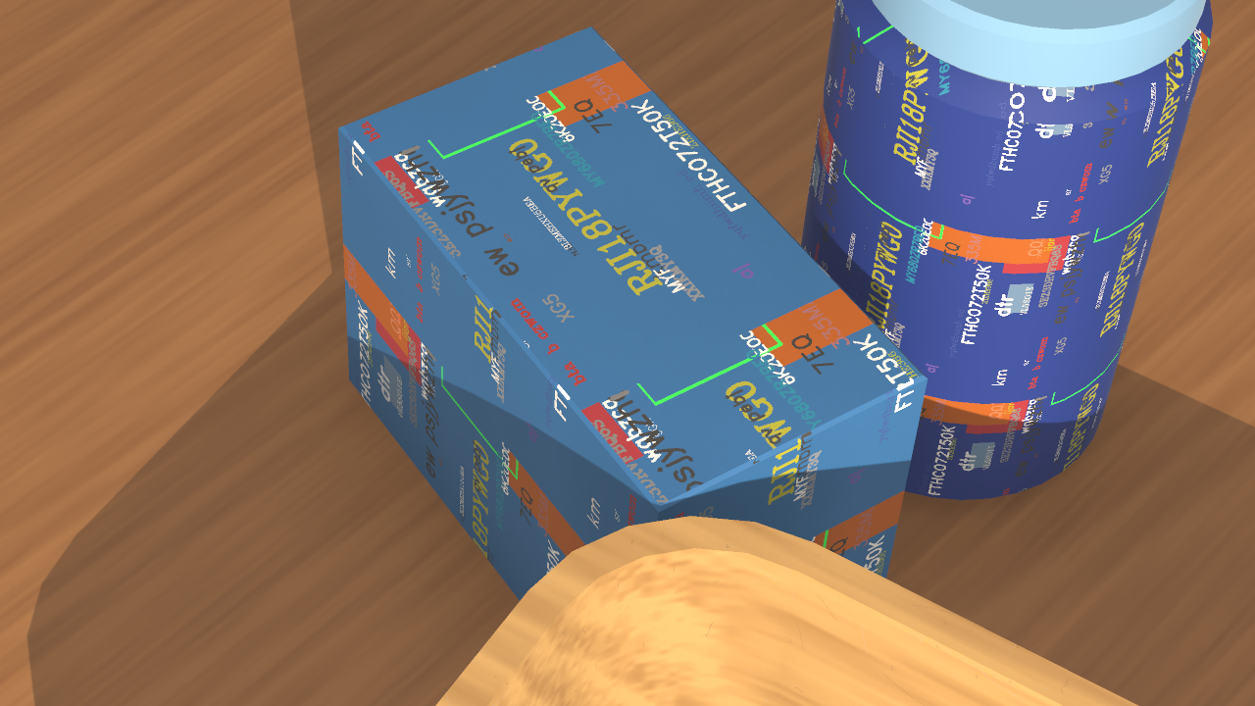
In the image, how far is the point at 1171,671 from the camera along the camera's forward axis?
57.2 cm

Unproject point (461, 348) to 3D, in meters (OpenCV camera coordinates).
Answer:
(-0.035, -0.001, 0.543)

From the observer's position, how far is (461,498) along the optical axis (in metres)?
0.58

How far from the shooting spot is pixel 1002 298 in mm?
543

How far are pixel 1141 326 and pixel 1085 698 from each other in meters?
0.20

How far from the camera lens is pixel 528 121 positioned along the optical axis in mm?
557

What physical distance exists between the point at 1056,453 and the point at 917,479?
0.03 m

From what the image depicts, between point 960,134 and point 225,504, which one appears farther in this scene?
point 225,504

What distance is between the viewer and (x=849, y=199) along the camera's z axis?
1.794ft

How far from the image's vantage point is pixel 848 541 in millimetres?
542

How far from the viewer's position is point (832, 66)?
0.54 meters

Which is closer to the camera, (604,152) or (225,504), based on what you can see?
(604,152)

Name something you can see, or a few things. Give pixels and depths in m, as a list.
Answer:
- box [606,324]: 0.519 m

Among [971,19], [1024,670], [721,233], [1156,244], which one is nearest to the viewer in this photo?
[1024,670]

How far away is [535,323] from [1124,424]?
170mm

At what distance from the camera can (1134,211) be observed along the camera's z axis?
53.7 cm

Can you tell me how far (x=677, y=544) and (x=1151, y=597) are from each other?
0.15 meters

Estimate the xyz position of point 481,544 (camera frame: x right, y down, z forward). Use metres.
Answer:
(-0.032, 0.043, 0.581)
